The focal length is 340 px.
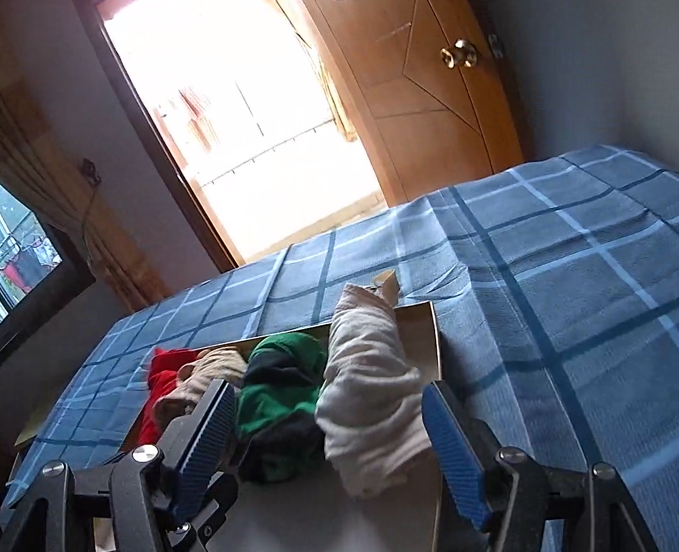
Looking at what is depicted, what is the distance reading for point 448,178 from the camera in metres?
0.963

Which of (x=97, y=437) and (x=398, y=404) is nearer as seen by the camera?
(x=398, y=404)

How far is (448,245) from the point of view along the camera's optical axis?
1.239ft

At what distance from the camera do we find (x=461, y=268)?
1.081 ft

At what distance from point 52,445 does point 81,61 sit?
1343mm

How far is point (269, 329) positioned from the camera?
395 millimetres

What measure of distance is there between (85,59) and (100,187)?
21.95 inches

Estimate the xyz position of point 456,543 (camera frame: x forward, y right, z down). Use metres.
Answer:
(0.134, 0.065, 0.142)

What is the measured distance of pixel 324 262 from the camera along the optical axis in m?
0.487

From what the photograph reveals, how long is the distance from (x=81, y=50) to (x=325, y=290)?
1.412 m

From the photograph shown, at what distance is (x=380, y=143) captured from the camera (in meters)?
1.238

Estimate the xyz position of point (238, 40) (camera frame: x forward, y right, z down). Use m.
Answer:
(2.018, -0.720, -1.763)

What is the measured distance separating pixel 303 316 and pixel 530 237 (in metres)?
0.272

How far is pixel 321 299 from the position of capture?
0.404m

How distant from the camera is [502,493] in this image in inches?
2.42

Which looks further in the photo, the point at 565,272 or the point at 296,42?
the point at 296,42

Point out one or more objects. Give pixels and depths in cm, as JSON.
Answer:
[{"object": "cream roll", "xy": [368, 414], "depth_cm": 17.8}]

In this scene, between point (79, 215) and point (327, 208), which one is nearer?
point (79, 215)
